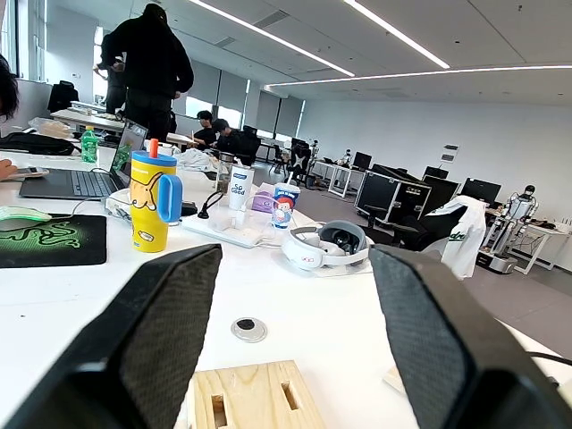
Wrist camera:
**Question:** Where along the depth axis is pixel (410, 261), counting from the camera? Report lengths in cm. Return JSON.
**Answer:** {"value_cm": 7.4}

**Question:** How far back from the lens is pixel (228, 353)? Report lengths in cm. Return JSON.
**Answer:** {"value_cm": 37.6}

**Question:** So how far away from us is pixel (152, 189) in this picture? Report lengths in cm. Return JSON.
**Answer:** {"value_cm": 54.0}

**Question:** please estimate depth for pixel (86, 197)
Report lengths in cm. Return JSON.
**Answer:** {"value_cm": 78.5}

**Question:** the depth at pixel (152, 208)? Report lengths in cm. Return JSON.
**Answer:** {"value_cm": 55.4}

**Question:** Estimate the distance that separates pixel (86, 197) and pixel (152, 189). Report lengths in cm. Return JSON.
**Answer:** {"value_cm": 40.2}

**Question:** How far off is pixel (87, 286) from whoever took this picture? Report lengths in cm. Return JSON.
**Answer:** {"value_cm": 44.2}

